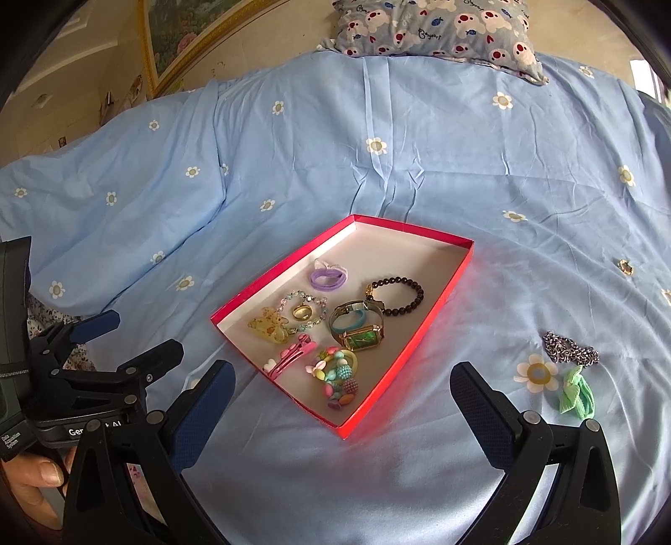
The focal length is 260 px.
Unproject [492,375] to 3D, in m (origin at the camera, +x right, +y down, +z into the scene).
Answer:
(0.130, 0.076, 0.185)

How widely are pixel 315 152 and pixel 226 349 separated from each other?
1.690 feet

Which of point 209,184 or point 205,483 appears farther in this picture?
point 209,184

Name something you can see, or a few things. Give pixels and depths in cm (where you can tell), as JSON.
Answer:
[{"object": "light-blue quilt", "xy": [419, 176], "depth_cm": 49.2}, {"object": "grey pillow", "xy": [436, 29]}, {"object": "tray", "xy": [398, 337], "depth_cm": 24.8}, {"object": "ring", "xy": [625, 266]}]

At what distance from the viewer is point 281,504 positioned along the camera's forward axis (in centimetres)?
13.3

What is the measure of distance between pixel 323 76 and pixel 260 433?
731 mm

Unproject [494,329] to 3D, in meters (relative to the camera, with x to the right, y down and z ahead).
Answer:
(0.154, 0.042, 0.224)

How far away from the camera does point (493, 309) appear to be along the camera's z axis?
24.3 centimetres

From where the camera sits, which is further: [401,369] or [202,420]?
[401,369]

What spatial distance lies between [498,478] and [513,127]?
599mm

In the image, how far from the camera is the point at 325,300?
1.018 feet

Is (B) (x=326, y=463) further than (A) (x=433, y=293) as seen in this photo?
No

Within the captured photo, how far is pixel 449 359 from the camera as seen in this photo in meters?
0.211

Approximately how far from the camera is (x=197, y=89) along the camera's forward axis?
715 mm

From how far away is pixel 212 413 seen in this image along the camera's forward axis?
80 millimetres

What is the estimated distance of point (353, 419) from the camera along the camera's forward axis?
0.170 metres

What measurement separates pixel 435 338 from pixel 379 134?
47.7cm

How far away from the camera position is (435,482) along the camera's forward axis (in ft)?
0.410
